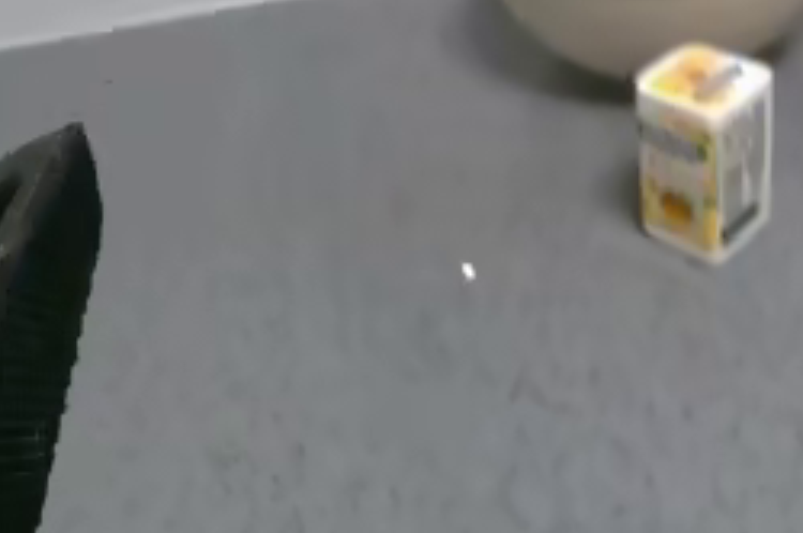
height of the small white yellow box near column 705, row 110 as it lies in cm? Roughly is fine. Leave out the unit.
8
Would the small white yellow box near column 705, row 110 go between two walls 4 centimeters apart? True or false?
False.
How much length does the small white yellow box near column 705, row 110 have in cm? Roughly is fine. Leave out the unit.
9
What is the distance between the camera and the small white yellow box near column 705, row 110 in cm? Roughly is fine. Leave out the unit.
40
